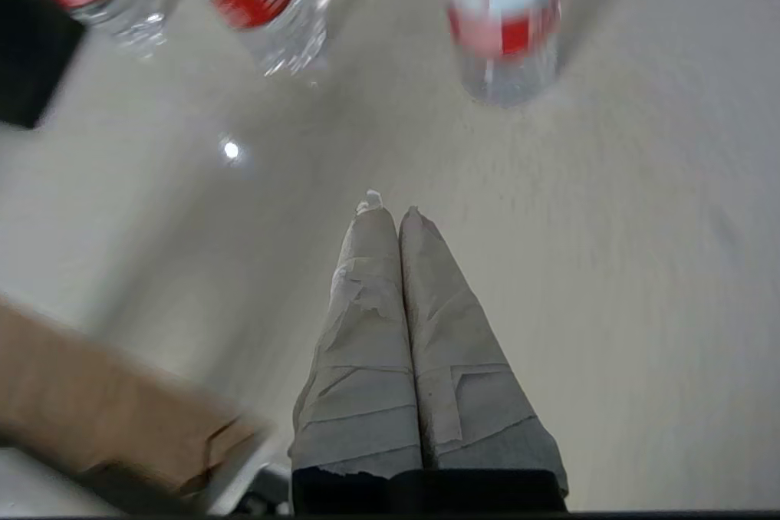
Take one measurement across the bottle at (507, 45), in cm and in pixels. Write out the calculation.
Real span: about 5.7 cm
Edges: (455, 45), (557, 45)
Apparent span = 557 - 455 = 102 px
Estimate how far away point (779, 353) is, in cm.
25.1
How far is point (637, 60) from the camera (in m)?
0.32
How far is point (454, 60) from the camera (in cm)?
36.1
